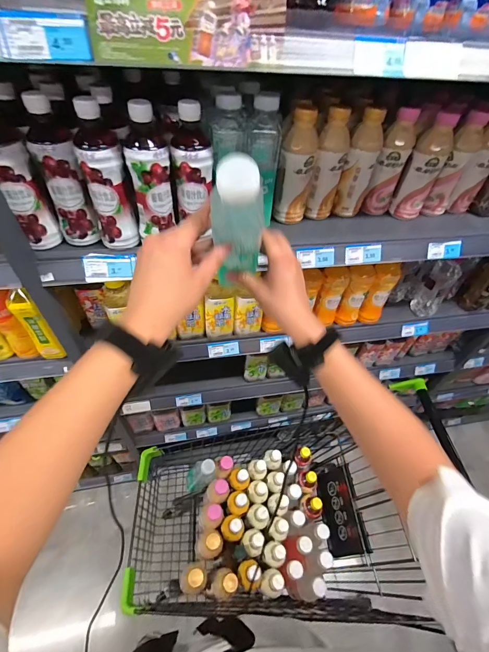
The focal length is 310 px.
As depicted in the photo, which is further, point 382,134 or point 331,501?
point 331,501

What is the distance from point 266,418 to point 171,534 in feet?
1.676

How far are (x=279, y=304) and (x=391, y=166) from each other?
1.462 feet

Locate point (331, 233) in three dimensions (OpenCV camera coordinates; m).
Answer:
(0.192, -0.203, 0.682)

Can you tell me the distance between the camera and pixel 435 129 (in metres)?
0.578

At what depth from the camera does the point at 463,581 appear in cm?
25.6

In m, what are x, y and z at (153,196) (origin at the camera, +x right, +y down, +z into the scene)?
(-0.142, -0.201, 0.480)

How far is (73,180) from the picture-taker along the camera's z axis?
47.7cm

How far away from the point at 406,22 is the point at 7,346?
0.902 m

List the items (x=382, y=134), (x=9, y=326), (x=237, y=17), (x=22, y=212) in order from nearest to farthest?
(x=237, y=17)
(x=22, y=212)
(x=382, y=134)
(x=9, y=326)

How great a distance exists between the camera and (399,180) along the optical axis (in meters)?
0.664

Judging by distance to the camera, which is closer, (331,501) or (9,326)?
(9,326)

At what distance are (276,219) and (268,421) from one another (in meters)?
0.851

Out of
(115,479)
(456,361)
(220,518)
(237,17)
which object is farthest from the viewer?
(115,479)

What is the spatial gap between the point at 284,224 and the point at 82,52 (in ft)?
1.363

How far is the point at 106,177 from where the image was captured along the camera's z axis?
45.6cm

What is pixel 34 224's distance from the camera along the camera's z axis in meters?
0.506

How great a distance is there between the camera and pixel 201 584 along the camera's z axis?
77.0 centimetres

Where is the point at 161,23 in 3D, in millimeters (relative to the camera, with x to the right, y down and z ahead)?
(-89, -324, 331)

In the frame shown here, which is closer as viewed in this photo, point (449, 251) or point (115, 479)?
point (449, 251)

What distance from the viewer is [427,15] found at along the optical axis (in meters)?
0.376

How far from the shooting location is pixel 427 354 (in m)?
1.128

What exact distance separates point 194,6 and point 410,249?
1.965ft
